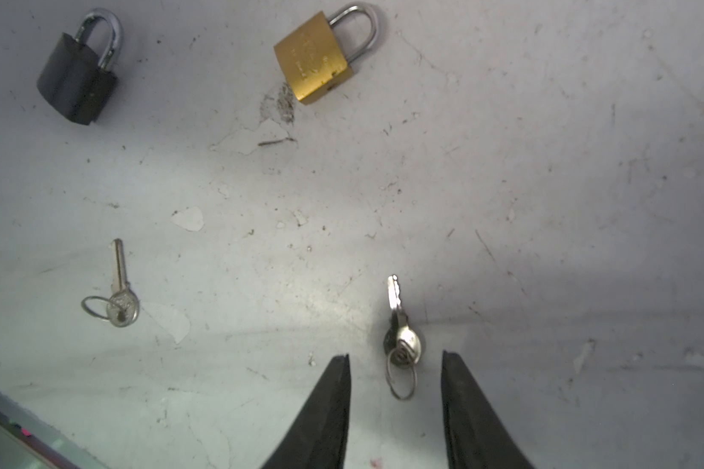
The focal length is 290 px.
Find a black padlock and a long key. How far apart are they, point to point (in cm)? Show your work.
Black padlock: at (77, 77), depth ≈ 13.8 cm
Long key: at (119, 299), depth ≈ 14.1 cm
Offset in the image plane ≈ 10.2 cm
Depth offset = 14.1 - 13.8 = 0.3 cm
Distance = sqrt(offset in the image plane^2 + depth offset^2) = sqrt(10.2^2 + 0.3^2) = 10.2 cm
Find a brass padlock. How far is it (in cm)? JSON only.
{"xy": [313, 61], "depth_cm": 11.1}
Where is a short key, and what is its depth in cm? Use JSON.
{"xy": [400, 334], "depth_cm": 11.2}
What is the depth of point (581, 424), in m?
0.10
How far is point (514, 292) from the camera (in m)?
0.10
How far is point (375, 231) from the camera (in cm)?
11.6
